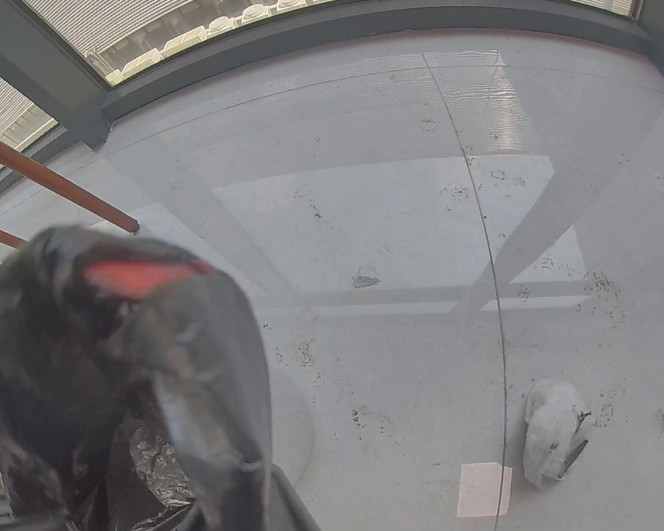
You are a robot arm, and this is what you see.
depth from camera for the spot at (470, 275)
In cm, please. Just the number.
36.7

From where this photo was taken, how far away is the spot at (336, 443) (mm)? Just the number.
311

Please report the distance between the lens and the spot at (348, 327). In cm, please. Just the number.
36.3

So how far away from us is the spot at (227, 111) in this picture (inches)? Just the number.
22.0

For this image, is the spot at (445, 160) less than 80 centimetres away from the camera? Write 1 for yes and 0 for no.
1

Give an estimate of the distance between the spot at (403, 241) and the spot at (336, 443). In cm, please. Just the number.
26.1

